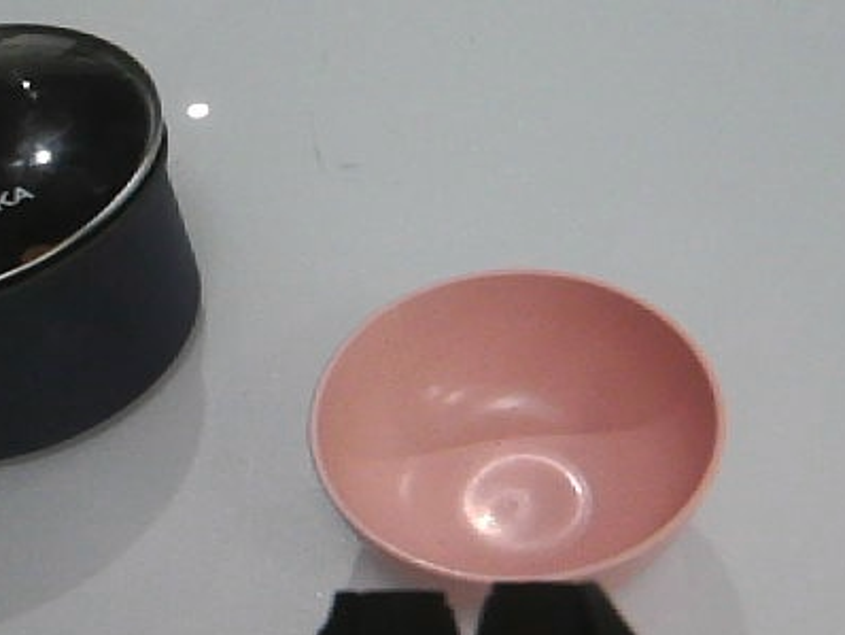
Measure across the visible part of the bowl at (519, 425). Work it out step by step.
Actual span ≈ 13.8 cm
Opposite edges: (311, 425), (722, 425)
Span in pixels = 722 − 311 = 411 px
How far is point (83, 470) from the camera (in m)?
0.427
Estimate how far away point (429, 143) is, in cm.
56.2
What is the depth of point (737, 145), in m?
0.541
